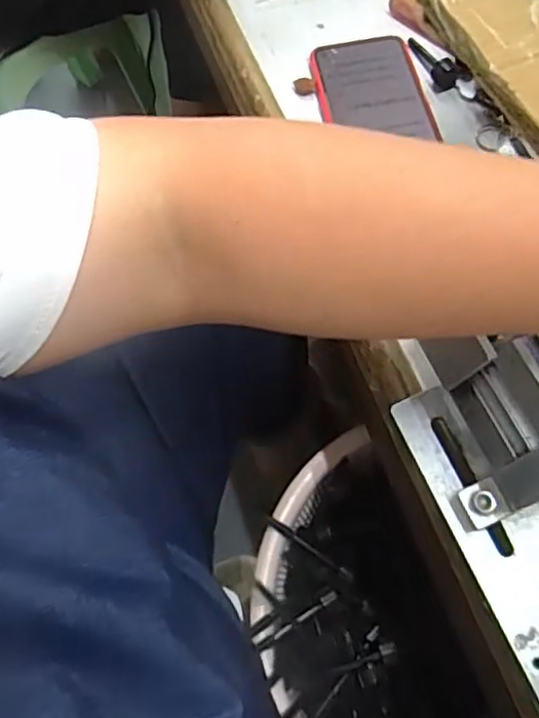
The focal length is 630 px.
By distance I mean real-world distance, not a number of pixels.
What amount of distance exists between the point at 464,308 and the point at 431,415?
13.6 centimetres

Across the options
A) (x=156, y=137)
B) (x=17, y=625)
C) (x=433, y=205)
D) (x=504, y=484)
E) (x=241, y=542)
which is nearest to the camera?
(x=17, y=625)

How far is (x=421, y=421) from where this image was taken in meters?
0.360

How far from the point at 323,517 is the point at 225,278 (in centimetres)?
35.9

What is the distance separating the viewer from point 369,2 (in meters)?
0.503

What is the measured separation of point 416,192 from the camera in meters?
0.220

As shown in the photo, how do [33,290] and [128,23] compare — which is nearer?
[33,290]

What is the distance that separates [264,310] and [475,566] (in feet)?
0.610

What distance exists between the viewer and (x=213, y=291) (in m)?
0.249

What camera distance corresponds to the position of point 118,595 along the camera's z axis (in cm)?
21.4

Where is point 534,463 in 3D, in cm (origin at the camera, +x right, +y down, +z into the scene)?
(12.1, 4.6, 29.5)

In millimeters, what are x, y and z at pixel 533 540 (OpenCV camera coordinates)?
(135, 90, 334)

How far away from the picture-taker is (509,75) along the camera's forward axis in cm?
30.3

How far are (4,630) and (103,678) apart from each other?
38 millimetres

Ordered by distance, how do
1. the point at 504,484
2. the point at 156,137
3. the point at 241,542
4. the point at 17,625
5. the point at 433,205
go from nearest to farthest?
the point at 17,625 < the point at 433,205 < the point at 156,137 < the point at 504,484 < the point at 241,542

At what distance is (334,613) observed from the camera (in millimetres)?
513

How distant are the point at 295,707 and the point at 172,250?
397mm

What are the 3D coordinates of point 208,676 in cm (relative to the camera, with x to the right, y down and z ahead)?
(-2.0, 10.5, 22.8)

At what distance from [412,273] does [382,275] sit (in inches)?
0.43

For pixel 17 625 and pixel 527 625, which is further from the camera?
pixel 527 625

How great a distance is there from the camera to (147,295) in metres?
0.249

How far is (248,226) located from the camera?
0.737ft

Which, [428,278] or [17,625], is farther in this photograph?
[428,278]
